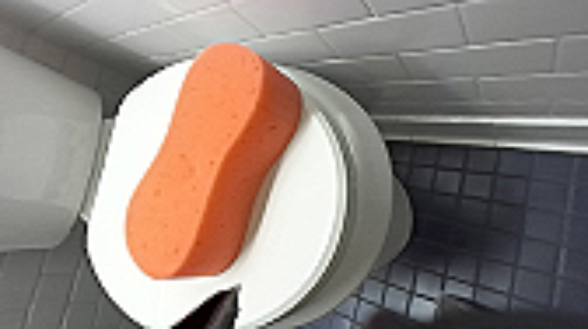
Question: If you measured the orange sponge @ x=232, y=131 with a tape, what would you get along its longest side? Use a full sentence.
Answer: The longest side of the orange sponge @ x=232, y=131 is approximately 215 mm.

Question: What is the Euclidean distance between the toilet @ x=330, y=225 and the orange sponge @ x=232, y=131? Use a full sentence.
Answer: The estimated distance from the orange sponge @ x=232, y=131 to the toilet @ x=330, y=225 is 116 mm.

